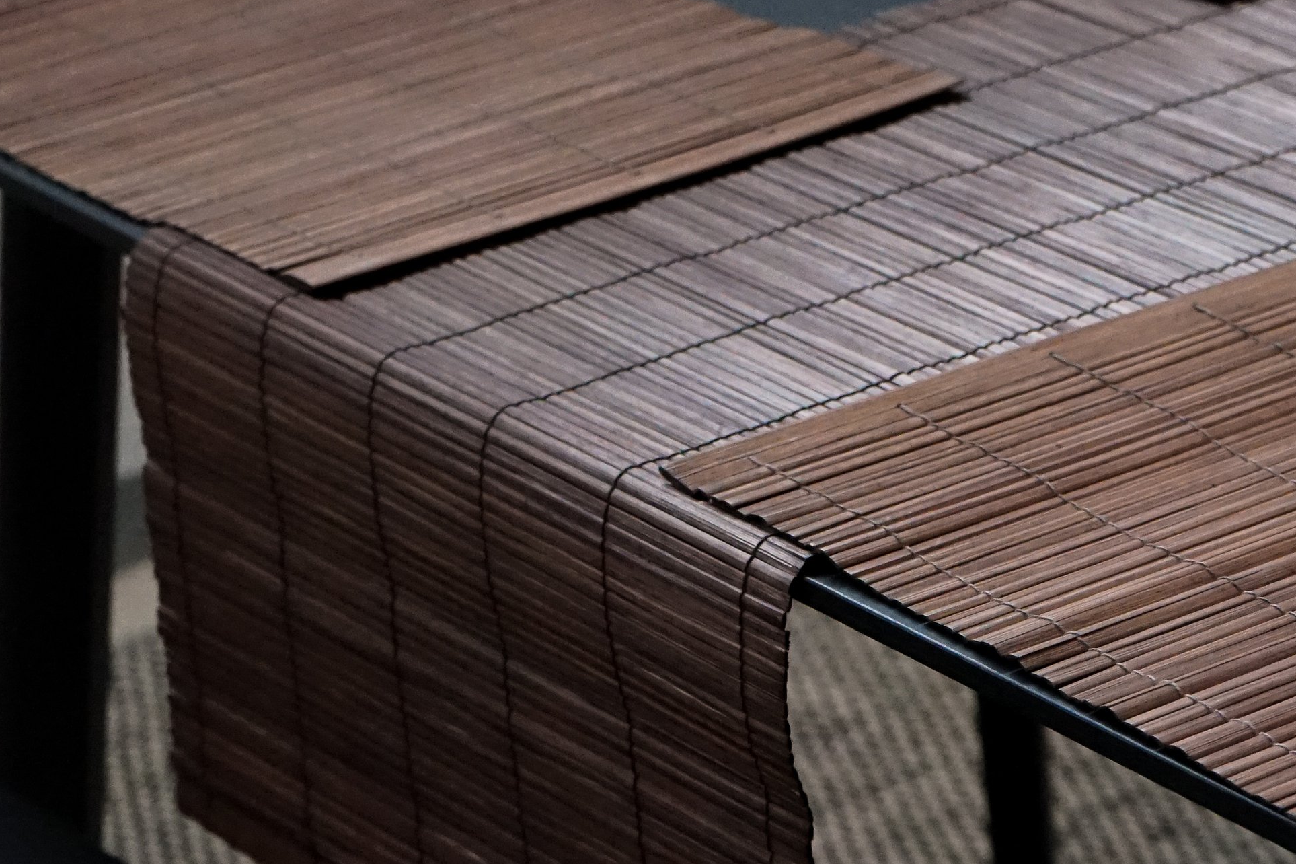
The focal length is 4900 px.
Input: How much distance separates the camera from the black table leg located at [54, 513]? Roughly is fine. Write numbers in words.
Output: two hundred forty-one centimetres
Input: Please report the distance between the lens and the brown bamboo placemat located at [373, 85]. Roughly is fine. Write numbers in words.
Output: two hundred fifteen centimetres
